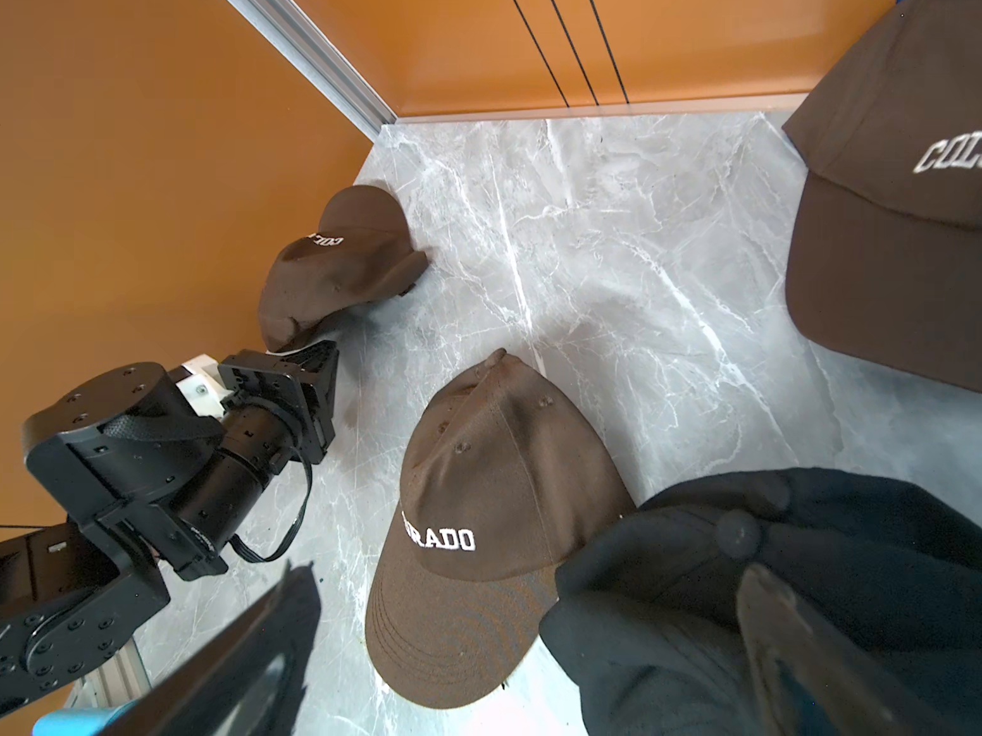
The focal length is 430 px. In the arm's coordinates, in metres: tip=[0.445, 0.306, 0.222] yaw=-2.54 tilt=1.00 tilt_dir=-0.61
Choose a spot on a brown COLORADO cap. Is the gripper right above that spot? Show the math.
Brown COLORADO cap: at (967, 255)
Going straight down, the gripper lands at: (692, 576)
Error right in the image ~ 0.160 m
Error up in the image ~ 0.138 m
Image right, in the arm's axes = (cos(yaw), sin(yaw)) = (cos(-2.54), sin(-2.54)) = (-0.824, -0.566)
Image up, in the arm's axes = (-sin(yaw), cos(yaw)) = (0.566, -0.824)
Move = error right * image right + error up * image up = 0.160 * (-0.824, -0.566) + 0.138 * (0.566, -0.824) = (-0.054, -0.204) m
Goal = tip + move = (0.445, 0.306) + (-0.054, -0.204) = (0.391, 0.102) m
Length of the move = sqrt((-0.054)**2 + (-0.204)**2) = 0.211 m
Lined up (within 0.02 m)? 0.211 >= 0.02, so no
